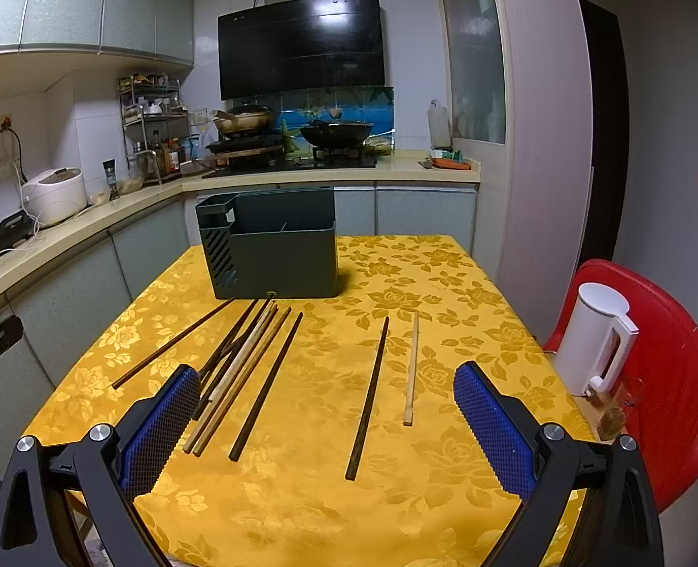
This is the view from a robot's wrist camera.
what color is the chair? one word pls Red
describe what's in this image A two-jawed gripper is over a kitchen table with loose chopsticks and a utensil holder on it, with a stove, counters and cabinets behind.
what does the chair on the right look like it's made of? Probably plastic
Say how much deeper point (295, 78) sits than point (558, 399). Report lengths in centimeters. Looks like 98.6 centimetres.
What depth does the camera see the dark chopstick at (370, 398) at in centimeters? Approximately 30.5 centimetres.
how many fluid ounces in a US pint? There are 16 US fluid ounces in a US pint.
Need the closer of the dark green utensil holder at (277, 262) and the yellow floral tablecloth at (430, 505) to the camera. The yellow floral tablecloth.
